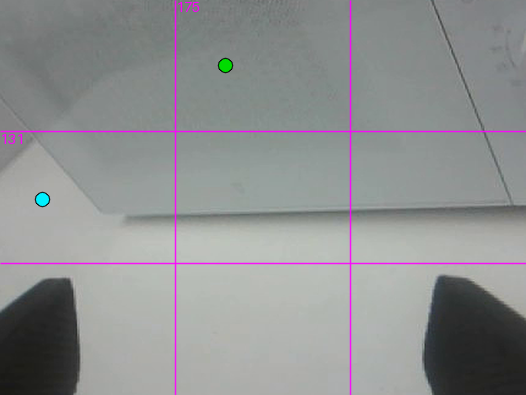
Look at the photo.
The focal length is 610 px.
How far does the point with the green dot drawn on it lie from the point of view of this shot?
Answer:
33.7 cm
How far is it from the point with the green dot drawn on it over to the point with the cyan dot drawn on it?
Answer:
42.0 cm
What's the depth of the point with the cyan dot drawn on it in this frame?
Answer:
68.3 cm
